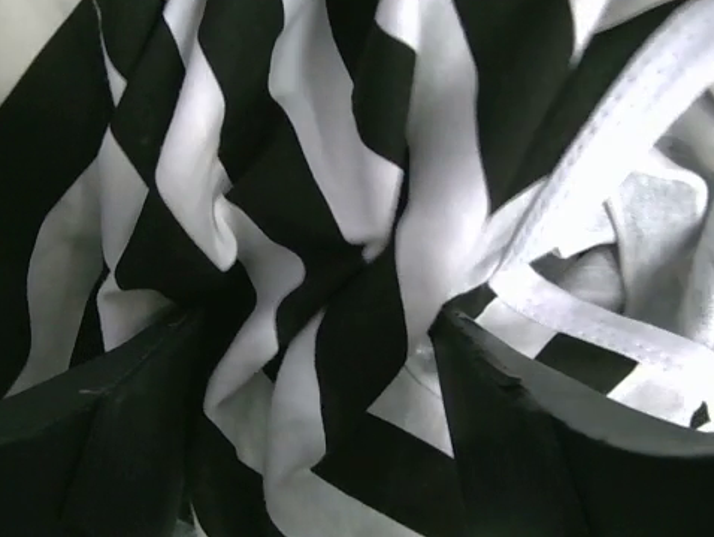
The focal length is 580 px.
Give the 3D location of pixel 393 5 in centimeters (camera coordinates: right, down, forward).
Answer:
(0.6, -4.5, 9.7)

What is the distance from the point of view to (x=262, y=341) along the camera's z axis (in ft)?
0.419

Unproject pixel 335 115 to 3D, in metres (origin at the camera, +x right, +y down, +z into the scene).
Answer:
(-0.004, -0.030, 0.114)

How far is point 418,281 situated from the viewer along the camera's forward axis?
0.118m

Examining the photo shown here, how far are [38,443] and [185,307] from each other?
73 mm

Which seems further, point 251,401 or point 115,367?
point 251,401

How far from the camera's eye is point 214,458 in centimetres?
14.2

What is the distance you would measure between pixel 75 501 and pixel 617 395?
129mm

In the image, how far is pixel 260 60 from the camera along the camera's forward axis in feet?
0.356

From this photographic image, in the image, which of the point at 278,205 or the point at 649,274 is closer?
the point at 278,205

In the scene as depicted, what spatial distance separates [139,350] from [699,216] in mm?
153

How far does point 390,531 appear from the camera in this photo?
0.139 meters

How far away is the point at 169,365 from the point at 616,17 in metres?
0.107

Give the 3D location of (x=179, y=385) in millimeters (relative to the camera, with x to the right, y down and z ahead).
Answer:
(-38, 25, 125)

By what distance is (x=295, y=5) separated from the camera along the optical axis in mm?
108

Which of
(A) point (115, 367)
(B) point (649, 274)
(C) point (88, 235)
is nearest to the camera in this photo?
(A) point (115, 367)

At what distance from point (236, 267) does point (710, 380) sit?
123 mm

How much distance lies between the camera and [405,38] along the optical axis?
0.099 meters

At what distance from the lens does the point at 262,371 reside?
0.455 ft

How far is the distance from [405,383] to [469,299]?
2.6cm

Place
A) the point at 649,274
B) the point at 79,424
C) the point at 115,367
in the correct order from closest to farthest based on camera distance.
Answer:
the point at 79,424 < the point at 115,367 < the point at 649,274

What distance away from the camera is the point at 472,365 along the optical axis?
0.116 m

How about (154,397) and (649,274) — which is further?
(649,274)
